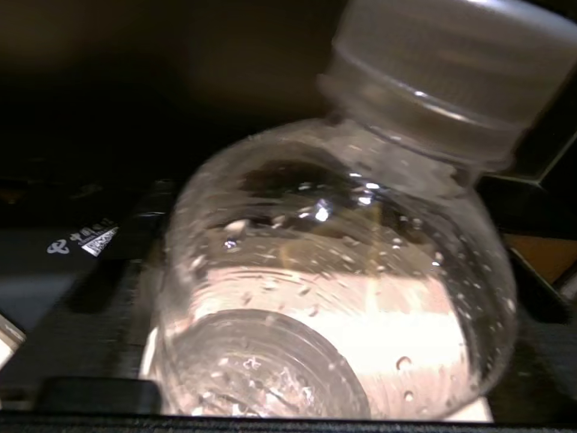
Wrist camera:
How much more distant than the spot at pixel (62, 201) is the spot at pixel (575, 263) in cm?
32.3 cm
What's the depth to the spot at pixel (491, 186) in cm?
55.8 cm
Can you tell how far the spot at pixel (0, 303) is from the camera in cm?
16.4 cm
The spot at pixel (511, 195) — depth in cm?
55.6 cm
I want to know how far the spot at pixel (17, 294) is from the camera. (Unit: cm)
17.0 cm
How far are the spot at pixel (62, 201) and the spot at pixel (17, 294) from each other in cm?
8.1 cm
